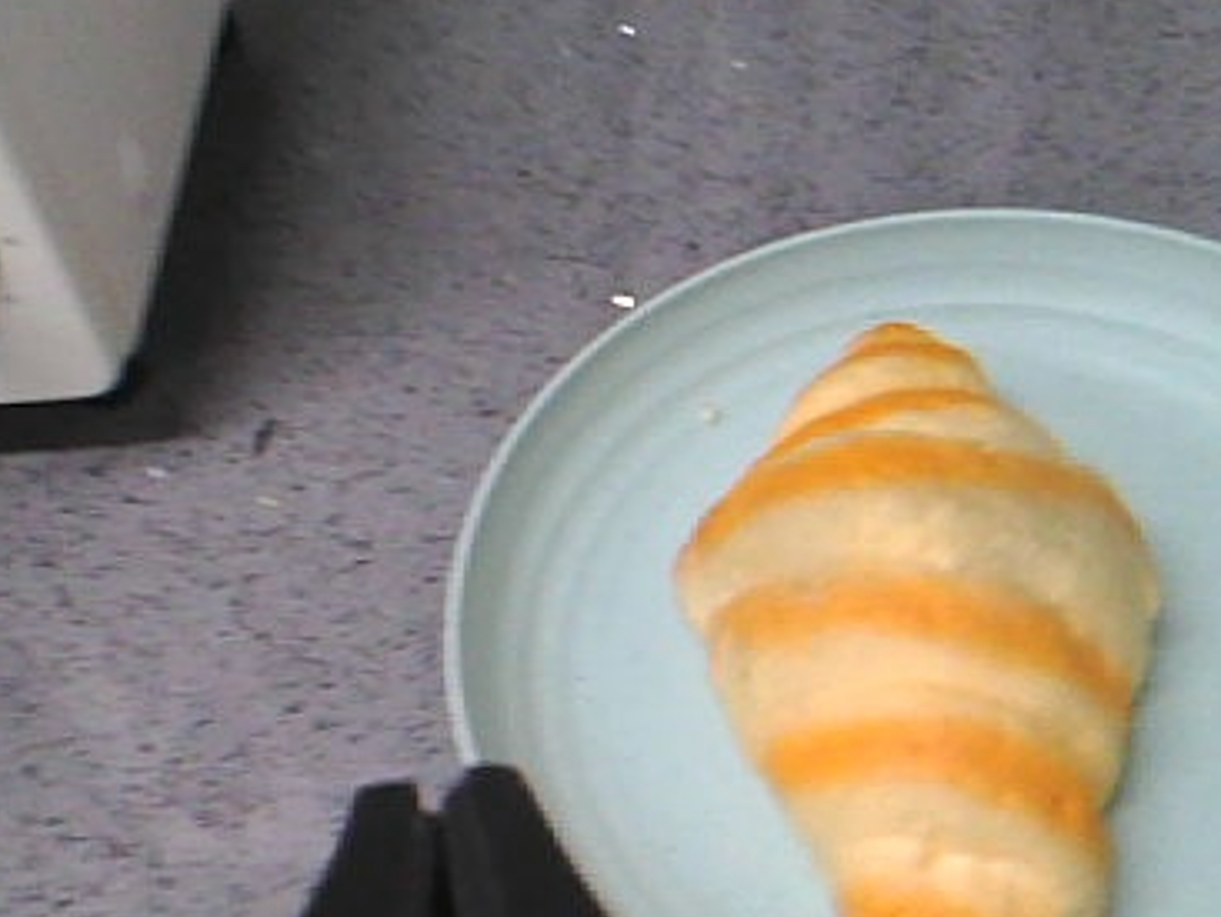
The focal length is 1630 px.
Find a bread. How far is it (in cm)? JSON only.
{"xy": [915, 591], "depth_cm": 27.6}
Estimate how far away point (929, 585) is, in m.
0.276
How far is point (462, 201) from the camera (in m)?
0.437
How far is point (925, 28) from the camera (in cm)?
44.6
